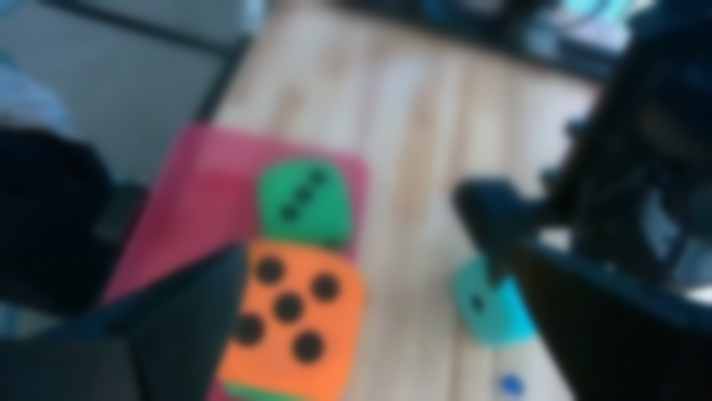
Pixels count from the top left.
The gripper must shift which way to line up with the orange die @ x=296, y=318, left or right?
left
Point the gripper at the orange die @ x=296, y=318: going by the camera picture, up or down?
down
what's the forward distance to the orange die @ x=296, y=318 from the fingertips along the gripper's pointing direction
2.5 in
